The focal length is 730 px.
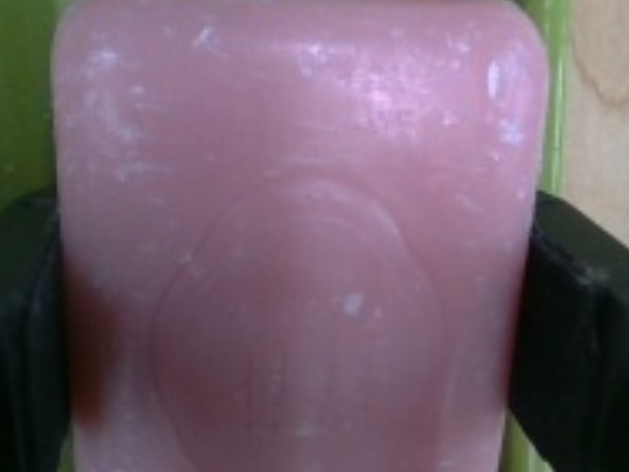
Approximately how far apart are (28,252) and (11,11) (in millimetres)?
54

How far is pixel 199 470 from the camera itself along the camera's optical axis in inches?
2.99

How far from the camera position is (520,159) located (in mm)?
71

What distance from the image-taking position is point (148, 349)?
71 millimetres

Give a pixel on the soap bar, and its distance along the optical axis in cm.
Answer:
[292,316], 7.0 cm

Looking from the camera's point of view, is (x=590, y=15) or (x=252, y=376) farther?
(x=590, y=15)

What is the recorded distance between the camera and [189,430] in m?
0.07

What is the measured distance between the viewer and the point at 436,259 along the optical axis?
2.78 inches

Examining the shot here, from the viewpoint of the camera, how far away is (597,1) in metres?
0.14

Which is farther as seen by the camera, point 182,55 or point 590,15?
point 590,15

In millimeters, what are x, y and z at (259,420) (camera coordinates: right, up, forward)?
(-6, -18, 73)

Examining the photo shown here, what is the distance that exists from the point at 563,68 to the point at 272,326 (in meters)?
0.06

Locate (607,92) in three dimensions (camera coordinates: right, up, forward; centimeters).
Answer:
(5.5, 2.8, 14.4)

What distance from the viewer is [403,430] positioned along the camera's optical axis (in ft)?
0.25

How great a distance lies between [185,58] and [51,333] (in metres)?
0.03

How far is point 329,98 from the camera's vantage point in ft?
0.21

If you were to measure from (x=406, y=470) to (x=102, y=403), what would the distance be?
0.106 feet
